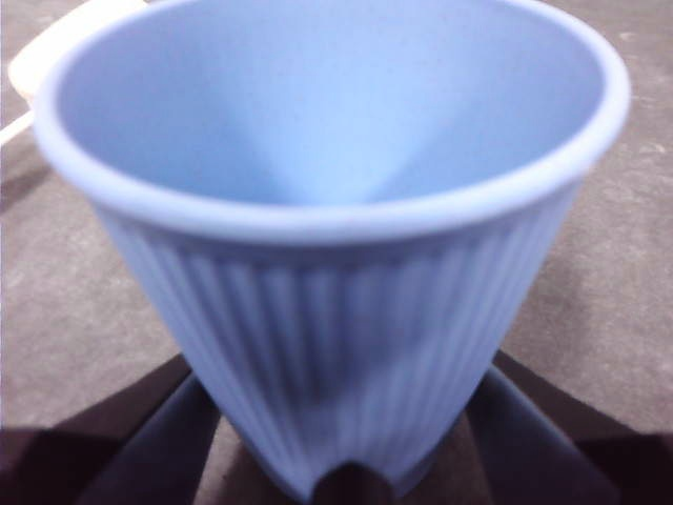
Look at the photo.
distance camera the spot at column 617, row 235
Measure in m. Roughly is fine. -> Looks like 0.20 m.
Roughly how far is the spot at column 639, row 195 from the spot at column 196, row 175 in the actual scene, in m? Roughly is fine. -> About 0.20 m, straight-line.
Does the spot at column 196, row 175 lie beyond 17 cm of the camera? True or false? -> false
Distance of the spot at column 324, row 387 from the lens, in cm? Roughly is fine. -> Roughly 7 cm.
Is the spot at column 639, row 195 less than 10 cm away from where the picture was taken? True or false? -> false
